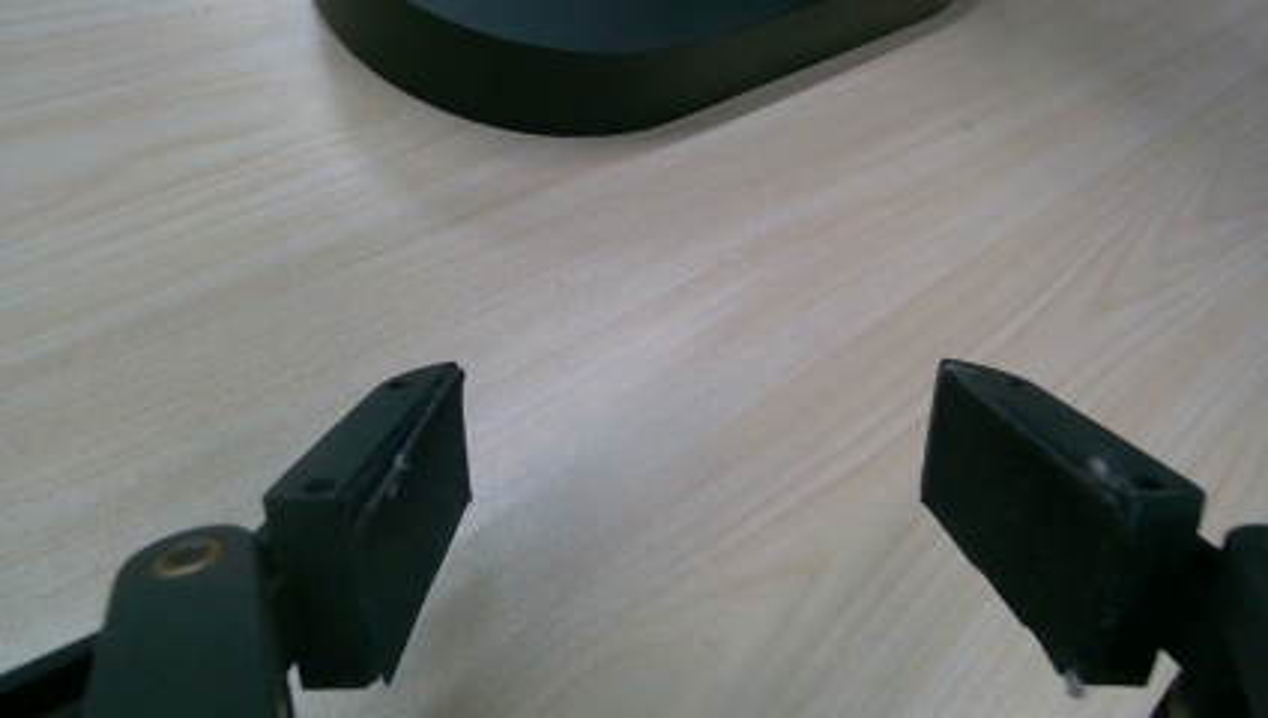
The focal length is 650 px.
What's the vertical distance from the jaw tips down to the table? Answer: The tips are 4.0cm up.
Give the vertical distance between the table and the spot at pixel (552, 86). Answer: Its height is 1.8cm.
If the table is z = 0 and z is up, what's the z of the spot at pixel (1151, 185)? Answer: It's 0.0cm up.
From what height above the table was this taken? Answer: The camera is at 13.9cm.
